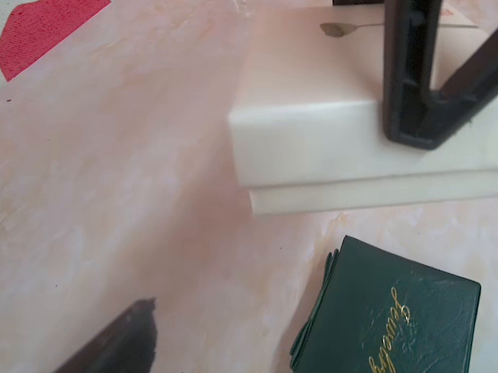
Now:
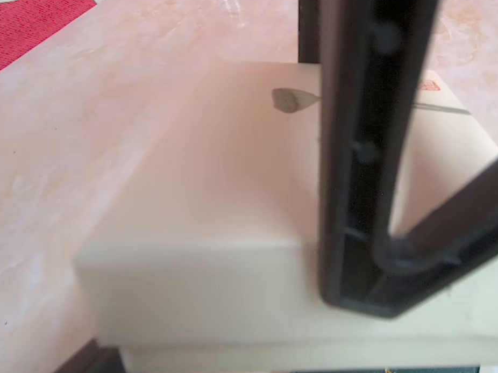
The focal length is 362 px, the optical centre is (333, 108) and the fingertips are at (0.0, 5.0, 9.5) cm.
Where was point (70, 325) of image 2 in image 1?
[113, 284]
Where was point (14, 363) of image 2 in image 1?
[67, 317]
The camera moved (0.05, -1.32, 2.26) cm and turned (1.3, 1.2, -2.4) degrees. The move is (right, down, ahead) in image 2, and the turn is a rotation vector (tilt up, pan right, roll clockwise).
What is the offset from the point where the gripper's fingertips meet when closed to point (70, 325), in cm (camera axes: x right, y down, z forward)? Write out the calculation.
Same point in image 1: (113, 284)
Lens distortion: small
With the camera's turn undone = (113, 284) rotated by (-1.3, -1.2, 2.4) degrees = (92, 287)
Disparity in y = 287 - 325 = -38 px
Pixels from centre = 287 - 108 = 179 px
Depth = (focal length * move down - pixels from centre * move ahead) / disparity = (362 * (-1.32) - 179 * 2.26) / (-38) = (-477.84 - 404.54) / (-38) = -882.38 / (-38) = 23.2 cm
Right of the camera: about -16.9 cm
Down from the camera: about 13.0 cm
From the fingertips = (right, down, depth) - fingertips = (-16.9, 13.0, 23.2) - (0.0, 5.0, 9.5) = (-16.9, 8.0, 13.7) cm
Between the fingers? no
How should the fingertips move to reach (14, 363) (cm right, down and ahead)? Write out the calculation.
Same point in image 1: (67, 317)
Lens distortion: small
With the camera's turn undone = (67, 317) rotated by (-1.3, -1.2, 2.4) degrees = (42, 320)
Disparity in y = 320 - 363 = -43 px
Pixels from centre = 320 - 108 = 212 px
Depth = (focal length * move down - pixels from centre * move ahead) / disparity = (362 * (-1.32) - 212 * 2.26) / (-43) = (-477.84 - 479.12) / (-43) = -956.96 / (-43) = 22.3 cm
Right of the camera: about -19.7 cm
Down from the camera: about 14.7 cm
From the fingertips = (right, down, depth) - fingertips = (-19.7, 14.7, 22.3) - (0.0, 5.0, 9.5) = (-19.7, 9.7, 12.8) cm
Between the fingers? no
